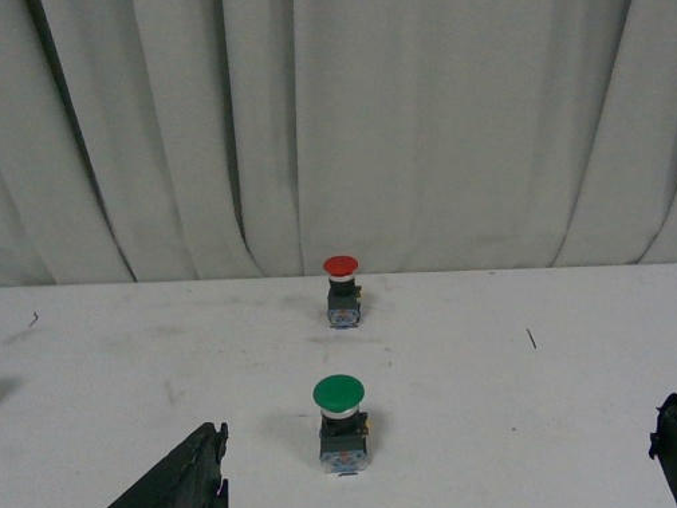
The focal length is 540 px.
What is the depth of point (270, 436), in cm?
46.8
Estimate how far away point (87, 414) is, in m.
0.500
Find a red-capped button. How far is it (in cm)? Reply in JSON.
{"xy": [339, 266], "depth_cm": 57.5}
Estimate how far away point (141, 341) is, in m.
0.600
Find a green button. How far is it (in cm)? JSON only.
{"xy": [339, 393], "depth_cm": 39.5}
